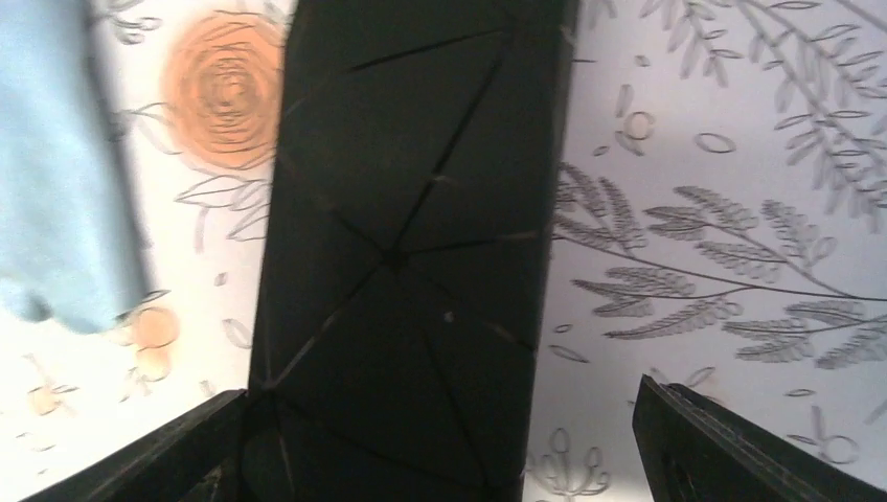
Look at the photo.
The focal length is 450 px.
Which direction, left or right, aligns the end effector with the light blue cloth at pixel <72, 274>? left
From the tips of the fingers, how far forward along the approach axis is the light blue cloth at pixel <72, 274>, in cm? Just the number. 3.3
